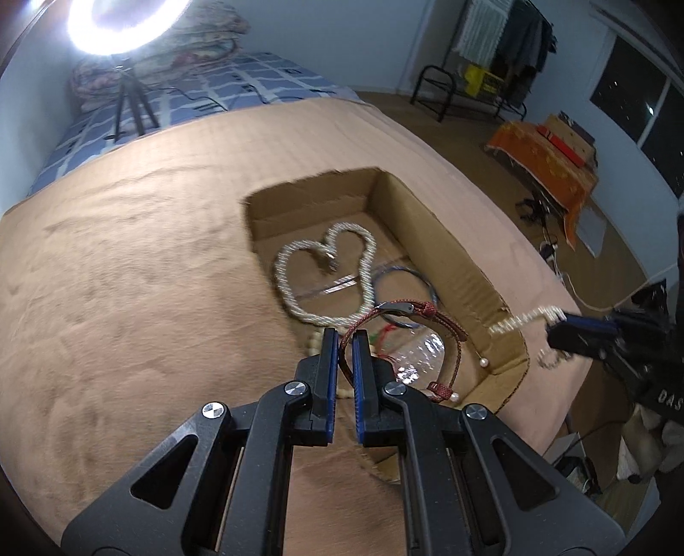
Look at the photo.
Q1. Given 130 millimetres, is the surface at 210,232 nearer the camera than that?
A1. No.

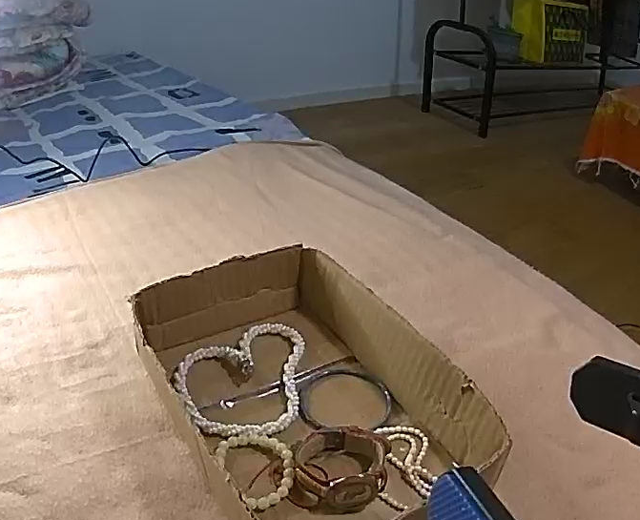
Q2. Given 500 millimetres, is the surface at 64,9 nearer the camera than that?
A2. No.

